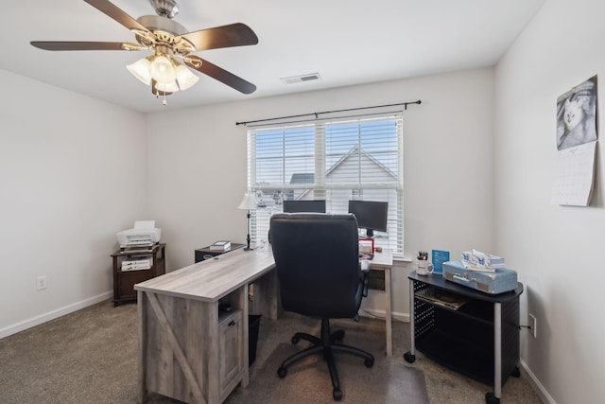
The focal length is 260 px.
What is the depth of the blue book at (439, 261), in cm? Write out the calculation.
Edges: (440, 249), (440, 274)
True span ≈ 20.0 cm
Span in pixels = 274 - 249 = 25 px
Distance = focal length * true span / span in pixels = 260 * 20.0 / 25 = 208.0 cm
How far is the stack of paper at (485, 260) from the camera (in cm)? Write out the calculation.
Edges: (461, 253), (503, 265)
True span ≈ 29.5 cm
Span in pixels = sqrt((503 - 461)^2 + (265 - 253)^2) = 44 px
Distance = focal length * true span / span in pixels = 260 * 29.5 / 44 = 174.3 cm
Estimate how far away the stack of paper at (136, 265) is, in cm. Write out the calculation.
Edges: (121, 266), (152, 263)
True span ≈ 38.1 cm
Span in pixels = sqrt((152 - 121)^2 + (266 - 263)^2) = 31 px
Distance = focal length * true span / span in pixels = 260 * 38.1 / 31 = 319.5 cm
